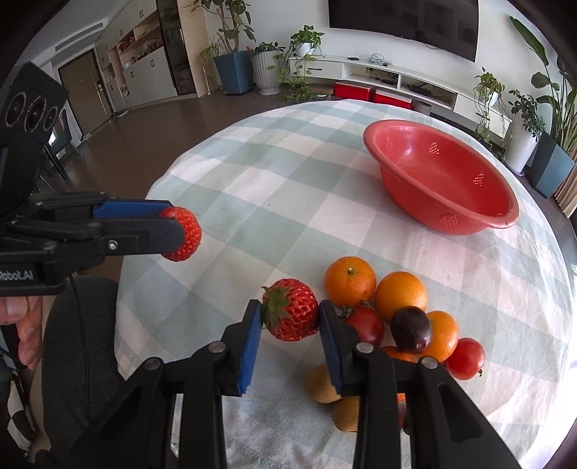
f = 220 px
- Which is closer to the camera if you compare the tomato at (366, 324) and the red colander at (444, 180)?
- the tomato
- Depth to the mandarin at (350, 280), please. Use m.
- roughly 0.14 m
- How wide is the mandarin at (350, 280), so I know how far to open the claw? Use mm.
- roughly 37 mm
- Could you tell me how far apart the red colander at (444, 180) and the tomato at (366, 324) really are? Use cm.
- roughly 24 cm
